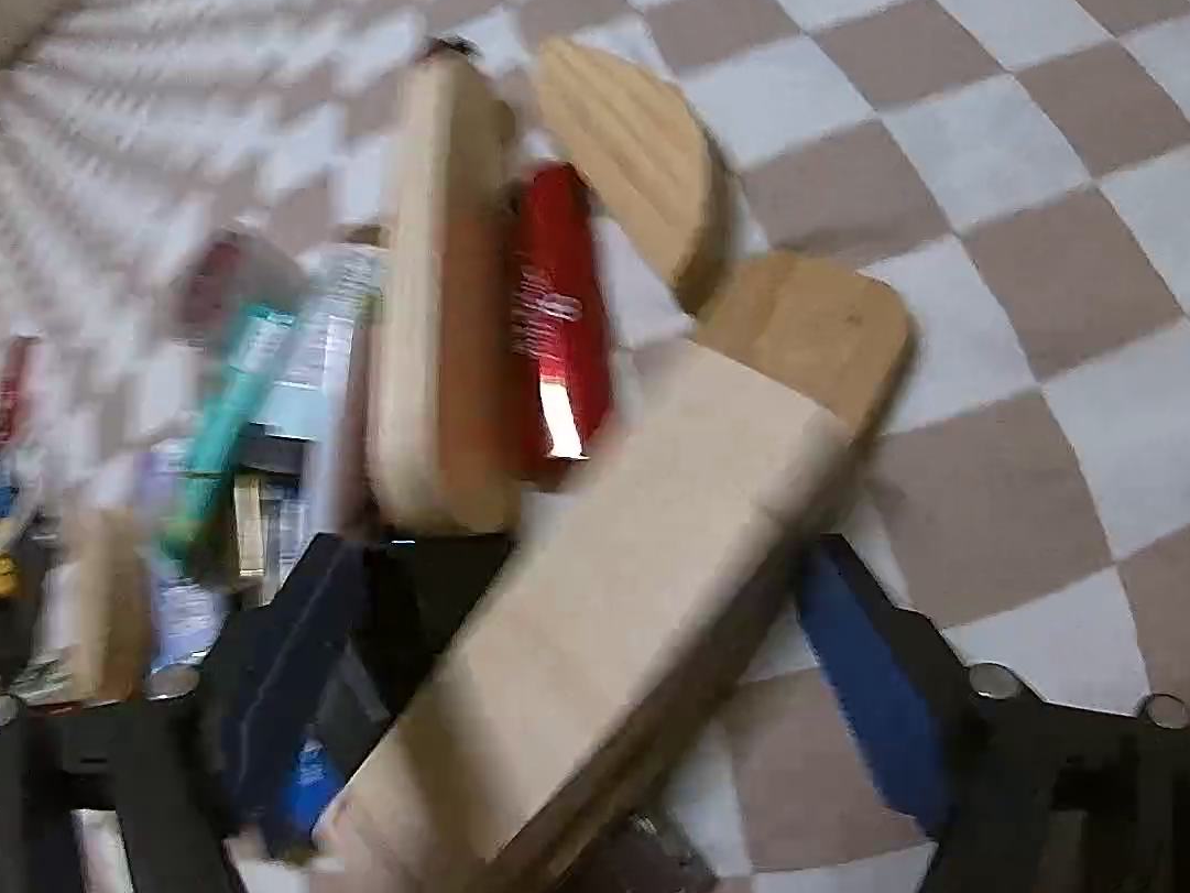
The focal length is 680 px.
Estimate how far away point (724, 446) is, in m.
0.101
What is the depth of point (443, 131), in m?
0.156
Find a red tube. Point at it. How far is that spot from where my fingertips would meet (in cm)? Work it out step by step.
Where the fingertips would meet: at (585, 551), depth ≈ 12.9 cm
Red tube: at (564, 313), depth ≈ 14.8 cm
Ahead = object depth - fingertip depth = 14.8 - 12.9 = 1.9 cm
Right of the fingertips ≈ -0.5 cm
Down from the fingertips ≈ -4.8 cm
Total distance = √(ahead² + right² + down²) = √(1.9² + (-0.5)² + (-4.8)²) = 5.2 cm
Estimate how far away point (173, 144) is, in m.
0.303
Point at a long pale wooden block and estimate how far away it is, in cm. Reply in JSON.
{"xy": [630, 599], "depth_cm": 9.6}
